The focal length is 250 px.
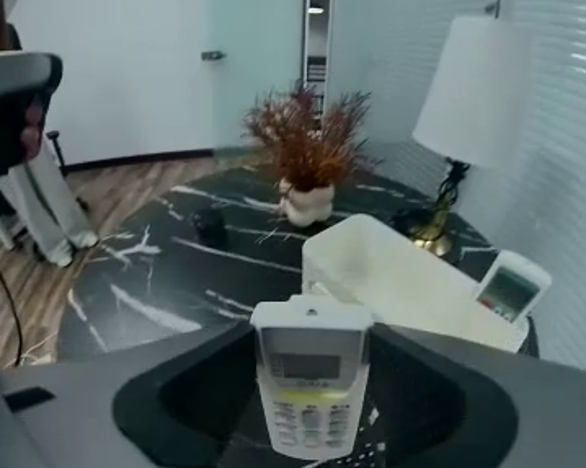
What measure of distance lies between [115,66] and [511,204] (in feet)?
9.285

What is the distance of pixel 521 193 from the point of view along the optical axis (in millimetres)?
359

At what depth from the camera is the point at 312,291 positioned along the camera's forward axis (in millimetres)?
309

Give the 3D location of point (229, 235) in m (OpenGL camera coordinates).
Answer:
(-0.122, -0.004, -0.467)

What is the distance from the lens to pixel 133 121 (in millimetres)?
2045

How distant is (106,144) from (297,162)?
2.721 meters

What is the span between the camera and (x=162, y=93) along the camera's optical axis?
1939 mm

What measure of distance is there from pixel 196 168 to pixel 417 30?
2.196m

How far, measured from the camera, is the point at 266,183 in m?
0.627

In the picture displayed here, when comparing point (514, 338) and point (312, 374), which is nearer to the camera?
point (312, 374)

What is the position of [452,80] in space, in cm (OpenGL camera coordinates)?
(19.2, 18.2, -22.7)

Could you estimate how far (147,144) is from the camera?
2.225m

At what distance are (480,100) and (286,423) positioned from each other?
0.341m

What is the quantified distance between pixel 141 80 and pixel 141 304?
239.7 centimetres

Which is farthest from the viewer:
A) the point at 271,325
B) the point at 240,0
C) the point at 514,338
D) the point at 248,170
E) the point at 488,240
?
the point at 240,0

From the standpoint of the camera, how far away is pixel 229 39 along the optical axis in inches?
68.22

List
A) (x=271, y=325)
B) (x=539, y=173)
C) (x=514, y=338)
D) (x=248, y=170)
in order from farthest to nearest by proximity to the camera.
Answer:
(x=248, y=170) → (x=539, y=173) → (x=514, y=338) → (x=271, y=325)

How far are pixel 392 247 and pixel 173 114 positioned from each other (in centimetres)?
246.9

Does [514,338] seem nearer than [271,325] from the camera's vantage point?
No

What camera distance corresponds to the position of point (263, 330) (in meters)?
0.092

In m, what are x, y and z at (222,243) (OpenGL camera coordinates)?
(-0.129, -0.019, -0.450)

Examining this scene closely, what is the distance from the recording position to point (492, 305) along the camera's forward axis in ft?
0.676

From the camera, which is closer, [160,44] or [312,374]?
[312,374]
